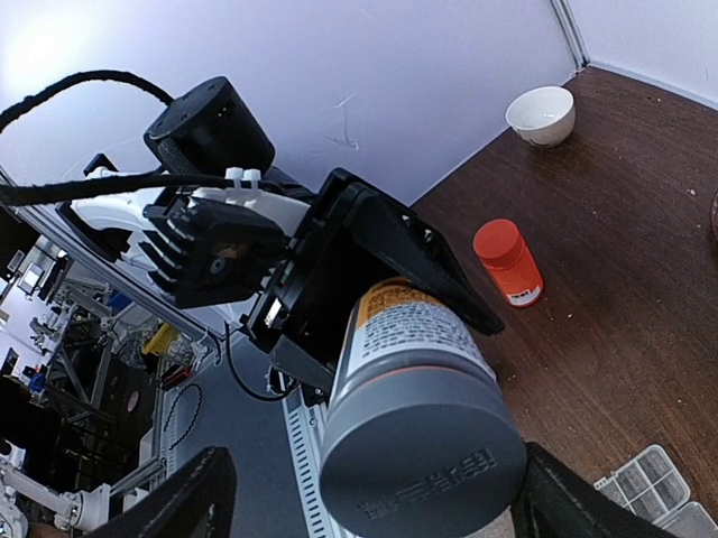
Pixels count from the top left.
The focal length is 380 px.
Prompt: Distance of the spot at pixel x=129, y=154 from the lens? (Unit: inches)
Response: 21.4 inches

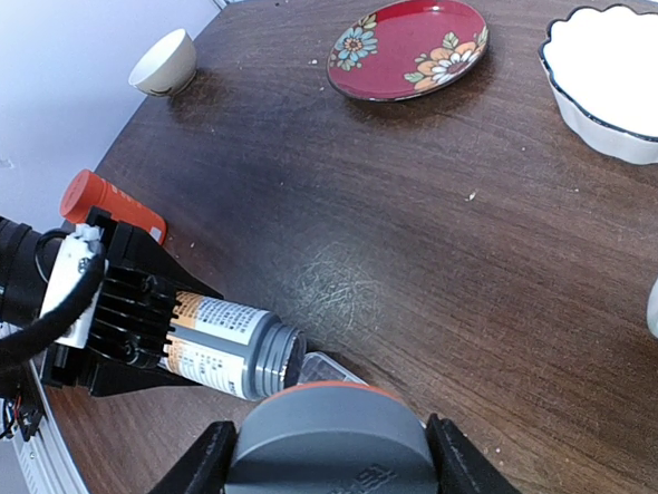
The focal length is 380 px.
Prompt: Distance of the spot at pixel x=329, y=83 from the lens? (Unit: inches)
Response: 14.1 inches

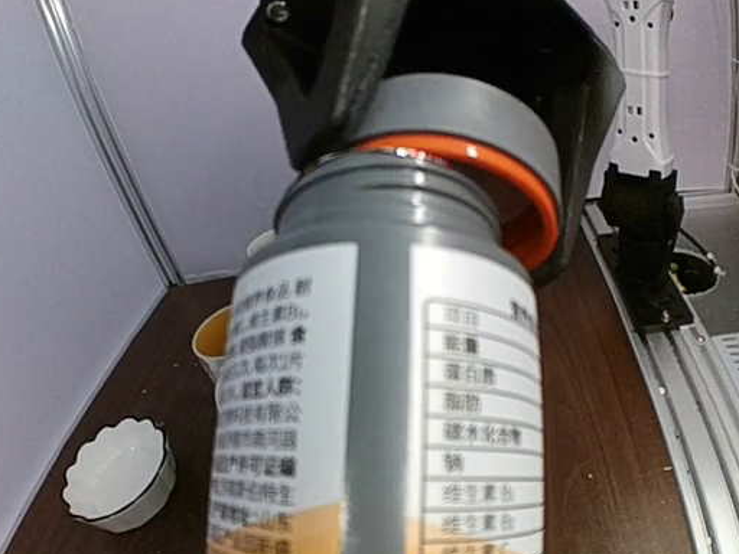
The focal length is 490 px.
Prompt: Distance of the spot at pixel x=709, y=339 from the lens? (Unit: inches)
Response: 16.6 inches

